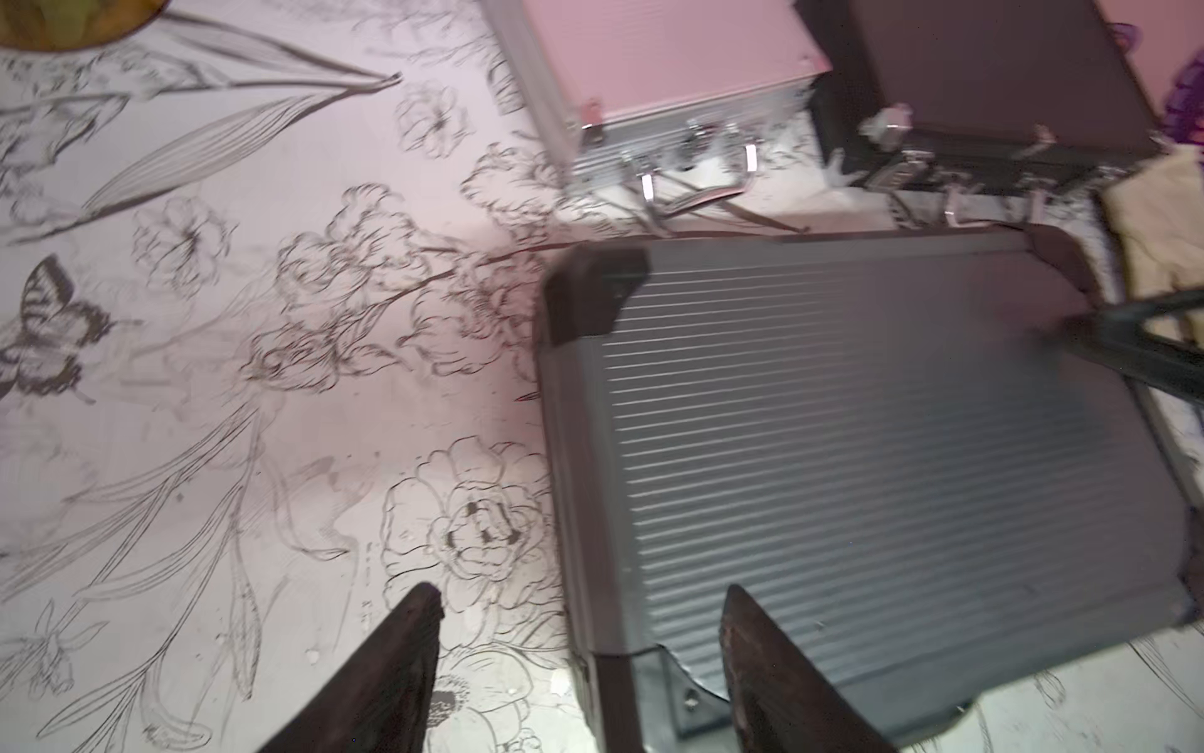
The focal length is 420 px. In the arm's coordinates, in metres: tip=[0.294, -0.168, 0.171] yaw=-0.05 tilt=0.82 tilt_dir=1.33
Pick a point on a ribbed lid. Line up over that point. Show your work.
Ribbed lid: at (878, 457)
Where the gripper would land: (529, 558)
Error right in the image ≈ 0.149 m
Error up in the image ≈ 0.043 m
Image right, in the arm's axes = (cos(yaw), sin(yaw)) = (cos(-0.05), sin(-0.05)) = (0.999, -0.050)
Image up, in the arm's axes = (-sin(yaw), cos(yaw)) = (0.050, 0.999)
Move = error right * image right + error up * image up = 0.149 * (0.999, -0.050) + 0.043 * (0.050, 0.999) = (0.151, 0.036) m
Goal = tip + move = (0.294, -0.168) + (0.151, 0.036) = (0.445, -0.132) m
Length of the move = sqrt(0.151^2 + 0.036^2) = 0.155 m
Lined up before moving (within 0.02 m)? 0.155 >= 0.02, so no
